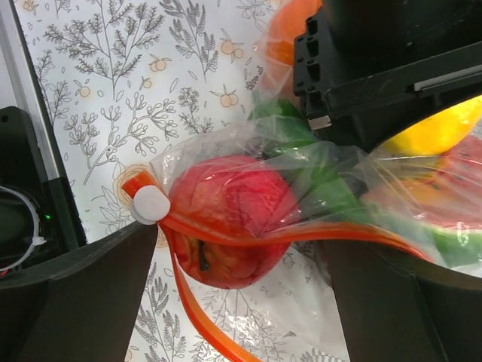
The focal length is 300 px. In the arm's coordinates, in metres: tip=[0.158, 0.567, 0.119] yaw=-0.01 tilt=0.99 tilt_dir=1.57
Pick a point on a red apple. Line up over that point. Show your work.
Red apple: at (226, 219)
Where the gripper would land: (238, 222)
Offset right in the picture ≈ -0.005 m
Offset up in the picture ≈ 0.002 m
Picture right, in the arm's axes = (cos(yaw), sin(yaw)) = (cos(-0.01), sin(-0.01)) = (1.000, -0.010)
Picture up, in the arm's axes = (-sin(yaw), cos(yaw)) = (0.010, 1.000)
Move = offset right × picture right + offset up × picture up = -0.005 × (1.000, -0.010) + 0.002 × (0.010, 1.000) = (-0.005, 0.002) m
Goal = tip + move = (0.158, 0.567) + (-0.005, 0.002) = (0.153, 0.569) m
Distance to move = √((-0.005)² + 0.002²) = 0.005 m
Lined up before the move (within 0.02 m)? 0.005 < 0.02, so yes
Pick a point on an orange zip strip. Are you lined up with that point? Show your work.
Orange zip strip: at (301, 235)
Where the gripper would land: (238, 222)
Offset right in the picture ≈ 0.028 m
Offset up in the picture ≈ -0.005 m
Picture right, in the arm's axes = (cos(yaw), sin(yaw)) = (cos(-0.01), sin(-0.01)) = (1.000, -0.010)
Picture up, in the arm's axes = (-sin(yaw), cos(yaw)) = (0.010, 1.000)
Move = offset right × picture right + offset up × picture up = 0.028 × (1.000, -0.010) + (-0.005) × (0.010, 1.000) = (0.028, -0.005) m
Goal = tip + move = (0.158, 0.567) + (0.028, -0.005) = (0.186, 0.562) m
Distance to move = √(0.028² + (-0.005)²) = 0.028 m
Lined up (within 0.02 m)? 0.028 ≥ 0.02, so no
